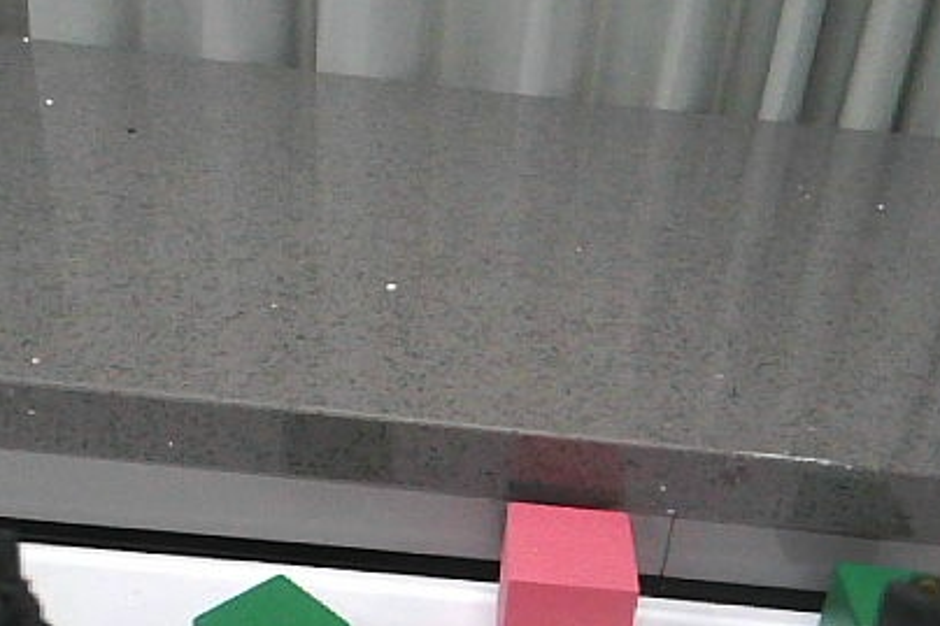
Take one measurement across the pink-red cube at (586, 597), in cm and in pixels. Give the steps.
Actual size ≈ 6.0 cm
Opposite edges: (501, 590), (635, 602)
Size in pixels = sqrt((635 - 501)^2 + (602 - 590)^2) = 135 px
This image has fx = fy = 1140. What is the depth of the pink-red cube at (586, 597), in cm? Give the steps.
Depth = focal length * actual size / size in pixels = 1140 * 6.0 / 135 = 50.7 cm
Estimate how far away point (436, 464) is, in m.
0.561
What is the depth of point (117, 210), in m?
0.741
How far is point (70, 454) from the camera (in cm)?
56.8
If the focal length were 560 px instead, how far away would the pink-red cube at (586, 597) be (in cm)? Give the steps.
Depth = focal length * actual size / size in pixels = 560 * 6.0 / 135 = 24.9 cm
